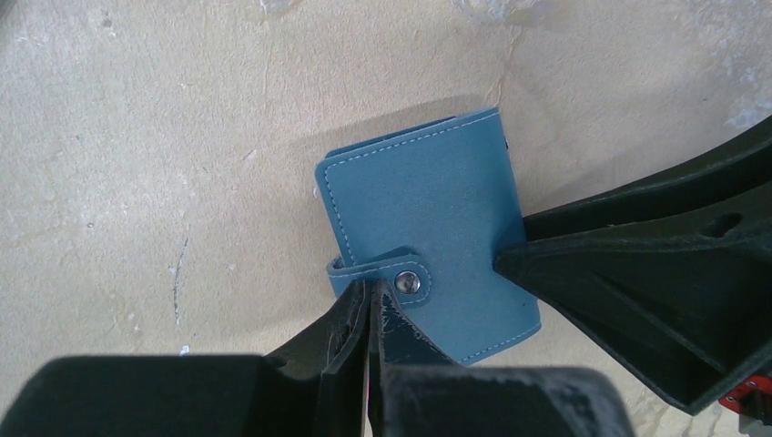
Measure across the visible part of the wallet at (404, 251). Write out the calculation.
True span ≈ 8.3 cm
Edge pixels: (327, 267), (523, 227)
Apparent span = √((523 − 327)² + (267 − 227)²) = 200 px
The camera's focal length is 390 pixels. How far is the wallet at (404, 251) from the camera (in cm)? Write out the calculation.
Distance = focal length × true span ÷ apparent span = 390 × 8.3 ÷ 200 = 16.2 cm
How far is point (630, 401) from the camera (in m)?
0.221
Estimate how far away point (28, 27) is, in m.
0.128
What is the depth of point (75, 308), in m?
0.148
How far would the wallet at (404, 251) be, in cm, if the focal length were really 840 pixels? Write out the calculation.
Distance = focal length × true span ÷ apparent span = 840 × 8.3 ÷ 200 = 34.9 cm
